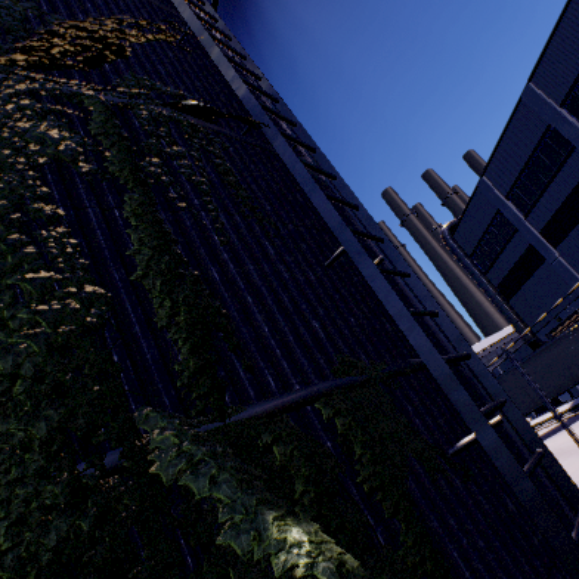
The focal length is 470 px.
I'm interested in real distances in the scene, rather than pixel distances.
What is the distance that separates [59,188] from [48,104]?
3.27 feet

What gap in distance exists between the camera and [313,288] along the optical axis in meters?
4.18

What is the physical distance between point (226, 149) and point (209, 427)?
2.96 meters

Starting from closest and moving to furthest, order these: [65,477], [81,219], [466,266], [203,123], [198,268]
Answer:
[65,477]
[81,219]
[198,268]
[203,123]
[466,266]

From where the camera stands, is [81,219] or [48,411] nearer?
[48,411]

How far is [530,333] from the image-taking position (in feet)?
114

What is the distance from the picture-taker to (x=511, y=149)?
28.8 meters

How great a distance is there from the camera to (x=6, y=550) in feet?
6.22

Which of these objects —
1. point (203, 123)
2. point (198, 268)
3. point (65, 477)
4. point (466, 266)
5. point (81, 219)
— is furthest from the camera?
point (466, 266)

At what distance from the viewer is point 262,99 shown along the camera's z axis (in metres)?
7.71

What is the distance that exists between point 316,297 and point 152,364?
67.6 inches

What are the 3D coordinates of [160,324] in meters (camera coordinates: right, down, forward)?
(-0.79, 0.20, 2.96)

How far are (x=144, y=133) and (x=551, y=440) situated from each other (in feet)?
78.8

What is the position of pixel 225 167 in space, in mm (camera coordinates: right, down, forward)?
(-615, -1189, 4500)

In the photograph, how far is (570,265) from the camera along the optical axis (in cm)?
2894

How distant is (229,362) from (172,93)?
3.16 m

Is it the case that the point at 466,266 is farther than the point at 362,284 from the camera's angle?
Yes

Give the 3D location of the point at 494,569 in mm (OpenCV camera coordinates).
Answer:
(1373, 1856, 3264)

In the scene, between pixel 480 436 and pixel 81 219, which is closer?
pixel 81 219

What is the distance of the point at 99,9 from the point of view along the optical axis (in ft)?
17.2

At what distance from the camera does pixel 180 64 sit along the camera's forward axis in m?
5.72

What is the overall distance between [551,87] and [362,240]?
24.2 metres

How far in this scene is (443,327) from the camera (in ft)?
15.8
